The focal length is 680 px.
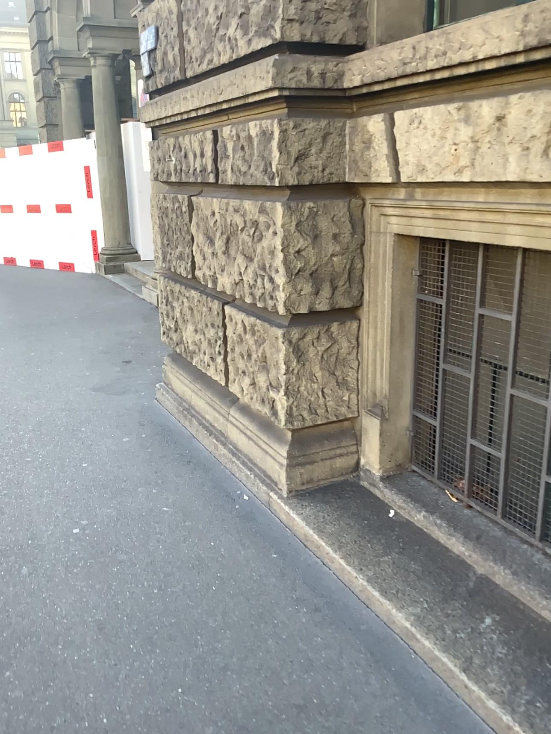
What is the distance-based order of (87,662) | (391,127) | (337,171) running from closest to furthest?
1. (87,662)
2. (391,127)
3. (337,171)

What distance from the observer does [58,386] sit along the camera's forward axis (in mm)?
4829

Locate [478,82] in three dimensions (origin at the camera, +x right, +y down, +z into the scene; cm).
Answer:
(64, -89, 210)

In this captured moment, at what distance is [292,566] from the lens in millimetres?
2581

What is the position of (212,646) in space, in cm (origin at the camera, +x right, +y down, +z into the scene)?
(-20, 89, 219)

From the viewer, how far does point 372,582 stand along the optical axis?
92.6 inches

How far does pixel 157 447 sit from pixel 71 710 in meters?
1.86

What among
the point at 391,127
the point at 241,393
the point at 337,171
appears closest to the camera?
the point at 391,127

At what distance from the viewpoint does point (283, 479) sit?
117 inches

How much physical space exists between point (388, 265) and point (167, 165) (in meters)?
1.63

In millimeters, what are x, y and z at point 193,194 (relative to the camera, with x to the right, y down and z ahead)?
(-429, -901, 3506)

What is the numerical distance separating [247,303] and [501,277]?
1169 millimetres

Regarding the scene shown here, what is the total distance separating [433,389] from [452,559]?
0.71 m

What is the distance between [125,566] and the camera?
2.63 m

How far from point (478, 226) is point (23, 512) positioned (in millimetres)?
2318

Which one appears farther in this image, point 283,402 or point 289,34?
point 283,402

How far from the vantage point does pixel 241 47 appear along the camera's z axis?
2.75 meters

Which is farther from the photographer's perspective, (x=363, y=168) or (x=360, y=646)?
(x=363, y=168)

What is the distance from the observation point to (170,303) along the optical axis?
161 inches

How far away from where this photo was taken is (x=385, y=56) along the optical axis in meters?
2.30

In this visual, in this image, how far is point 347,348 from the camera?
9.46ft

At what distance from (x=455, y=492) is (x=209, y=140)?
1945 millimetres
